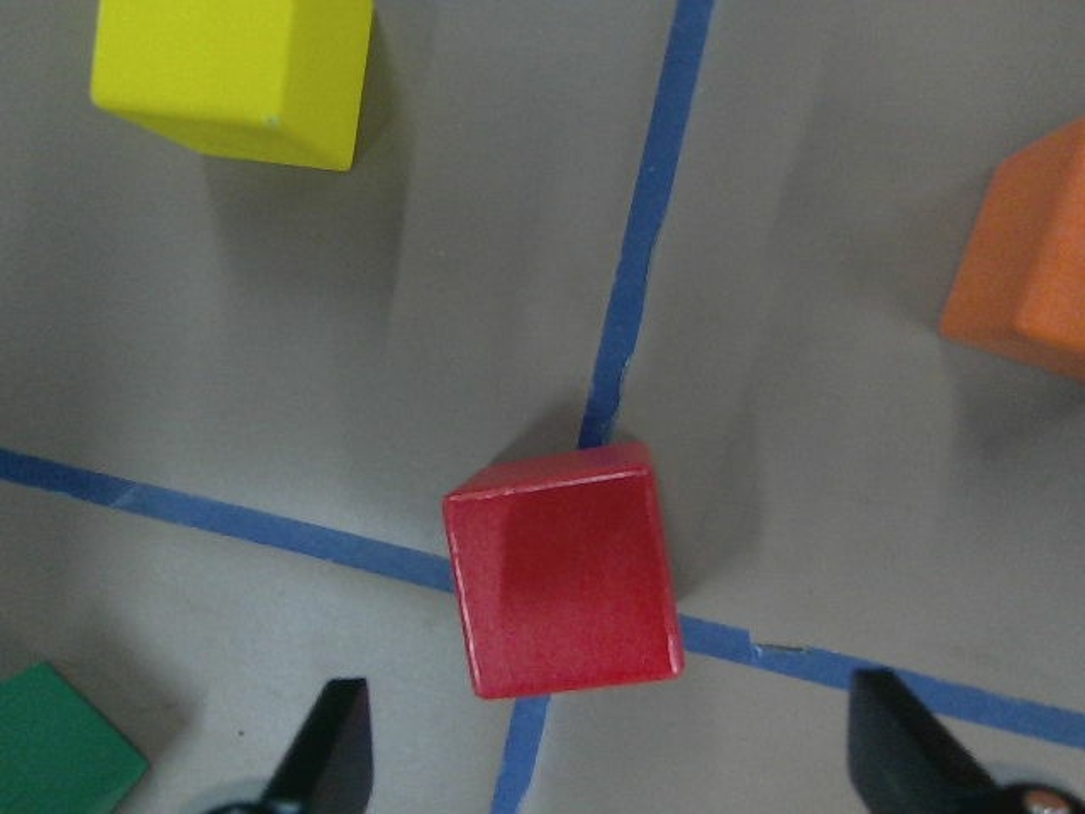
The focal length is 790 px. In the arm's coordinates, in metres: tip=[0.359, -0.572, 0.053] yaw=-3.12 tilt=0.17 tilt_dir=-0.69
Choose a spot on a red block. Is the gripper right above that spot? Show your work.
Red block: at (555, 538)
Where the gripper would land: (607, 668)
Gap right in the image ≈ -0.010 m
Gap up in the image ≈ 0.028 m
Image right, in the arm's axes = (cos(yaw), sin(yaw)) = (cos(-3.12), sin(-3.12)) = (-1.000, -0.022)
Image up, in the arm's axes = (-sin(yaw), cos(yaw)) = (0.022, -1.000)
Move = gap right × image right + gap up × image up = -0.010 × (-1.000, -0.022) + 0.028 × (0.022, -1.000) = (0.011, -0.028) m
Target = tip + move = (0.359, -0.572) + (0.011, -0.028) = (0.370, -0.600) m
Length of the move = √(0.011² + (-0.028)²) = 0.030 m
Lined up (within 0.02 m)? 0.030 ≥ 0.02, so no
